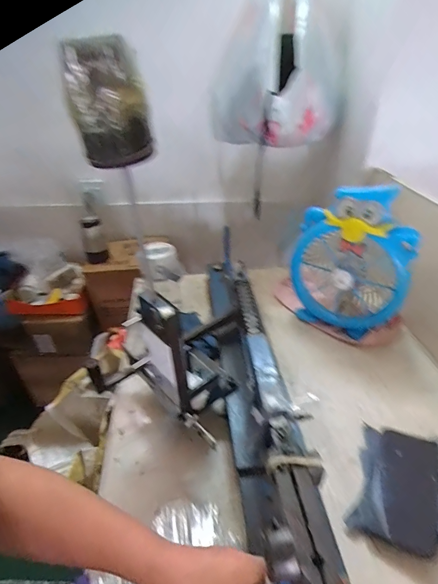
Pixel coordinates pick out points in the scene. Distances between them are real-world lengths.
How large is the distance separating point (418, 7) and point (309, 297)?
65.0cm

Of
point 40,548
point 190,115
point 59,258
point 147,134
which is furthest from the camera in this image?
point 59,258

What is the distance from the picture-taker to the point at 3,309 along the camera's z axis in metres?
1.157

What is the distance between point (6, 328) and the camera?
120.9cm

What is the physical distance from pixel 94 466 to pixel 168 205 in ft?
3.086

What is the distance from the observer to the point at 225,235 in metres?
0.860

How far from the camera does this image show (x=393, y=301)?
65.1 cm

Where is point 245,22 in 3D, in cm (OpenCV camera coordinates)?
(7.0, -70.3, 87.7)

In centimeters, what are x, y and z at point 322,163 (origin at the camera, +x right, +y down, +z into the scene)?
(34.6, -43.1, 112.6)

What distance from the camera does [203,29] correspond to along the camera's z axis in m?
0.755

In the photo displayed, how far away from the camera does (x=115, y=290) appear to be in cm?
122.1

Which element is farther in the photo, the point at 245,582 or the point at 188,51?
the point at 188,51

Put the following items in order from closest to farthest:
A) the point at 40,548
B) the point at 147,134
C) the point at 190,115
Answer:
the point at 147,134, the point at 40,548, the point at 190,115

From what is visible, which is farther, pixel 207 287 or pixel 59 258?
pixel 59 258

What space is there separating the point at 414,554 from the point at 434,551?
0.078ft

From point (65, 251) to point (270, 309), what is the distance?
91.6 cm

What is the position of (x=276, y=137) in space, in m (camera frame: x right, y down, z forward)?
(0.139, -0.377, 0.816)

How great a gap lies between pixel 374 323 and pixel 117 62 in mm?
635

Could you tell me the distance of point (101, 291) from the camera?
1.205 meters

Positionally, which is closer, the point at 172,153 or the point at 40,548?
the point at 40,548

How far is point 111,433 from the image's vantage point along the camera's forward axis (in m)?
0.551

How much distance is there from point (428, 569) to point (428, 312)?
39.5 cm

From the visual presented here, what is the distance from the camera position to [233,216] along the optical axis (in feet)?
4.091
